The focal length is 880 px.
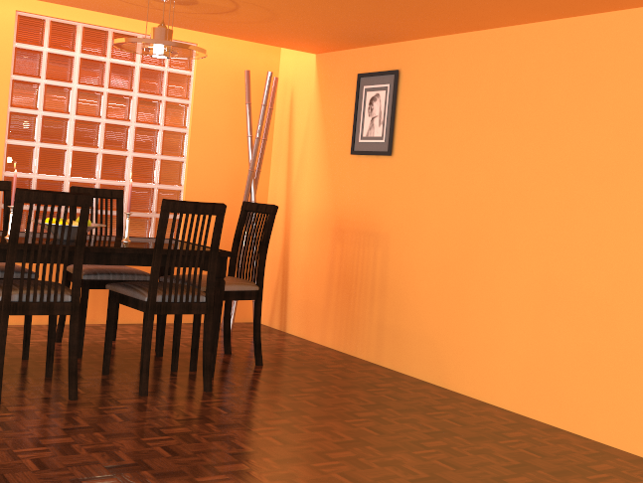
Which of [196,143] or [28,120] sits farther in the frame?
[196,143]

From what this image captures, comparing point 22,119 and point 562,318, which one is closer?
point 562,318

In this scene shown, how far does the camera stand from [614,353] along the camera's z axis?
3.45 m

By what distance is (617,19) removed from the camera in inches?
137

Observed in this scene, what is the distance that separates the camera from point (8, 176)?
4819 mm

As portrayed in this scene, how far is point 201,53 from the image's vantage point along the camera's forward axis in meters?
4.02

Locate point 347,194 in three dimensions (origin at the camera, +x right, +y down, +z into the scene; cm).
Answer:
(15, -27, 499)

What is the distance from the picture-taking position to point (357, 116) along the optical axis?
4907 mm

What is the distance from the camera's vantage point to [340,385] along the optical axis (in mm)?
4114

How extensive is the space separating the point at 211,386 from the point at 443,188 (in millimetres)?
1481

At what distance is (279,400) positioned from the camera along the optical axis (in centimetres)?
373

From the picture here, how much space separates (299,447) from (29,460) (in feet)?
2.92

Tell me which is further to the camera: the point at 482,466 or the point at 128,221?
the point at 128,221

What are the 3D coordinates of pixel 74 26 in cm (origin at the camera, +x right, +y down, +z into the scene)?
(-139, -121, 494)

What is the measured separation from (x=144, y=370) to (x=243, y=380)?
1.90 feet

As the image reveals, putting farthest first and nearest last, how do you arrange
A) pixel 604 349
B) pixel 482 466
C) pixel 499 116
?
pixel 499 116, pixel 604 349, pixel 482 466

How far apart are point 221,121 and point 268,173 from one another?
0.48 meters

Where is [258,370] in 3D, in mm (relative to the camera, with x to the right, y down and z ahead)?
(-302, 620, 4289)

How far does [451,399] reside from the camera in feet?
13.2

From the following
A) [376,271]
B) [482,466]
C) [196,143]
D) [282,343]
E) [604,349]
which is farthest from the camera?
[196,143]

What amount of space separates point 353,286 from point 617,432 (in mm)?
1829

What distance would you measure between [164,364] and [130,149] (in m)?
1.53

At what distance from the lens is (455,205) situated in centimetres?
424
